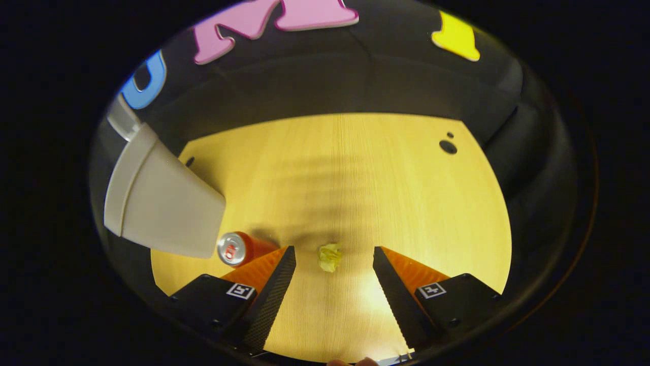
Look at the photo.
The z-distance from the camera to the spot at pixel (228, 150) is 0.425m.
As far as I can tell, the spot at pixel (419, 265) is 0.100m from the camera.
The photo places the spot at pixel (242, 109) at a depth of 0.406m.
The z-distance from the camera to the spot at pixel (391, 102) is 0.362m.
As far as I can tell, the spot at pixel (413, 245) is 0.241m from the camera.
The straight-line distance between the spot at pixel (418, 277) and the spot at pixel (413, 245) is 0.188m.
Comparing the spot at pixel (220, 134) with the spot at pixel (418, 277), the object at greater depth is the spot at pixel (220, 134).
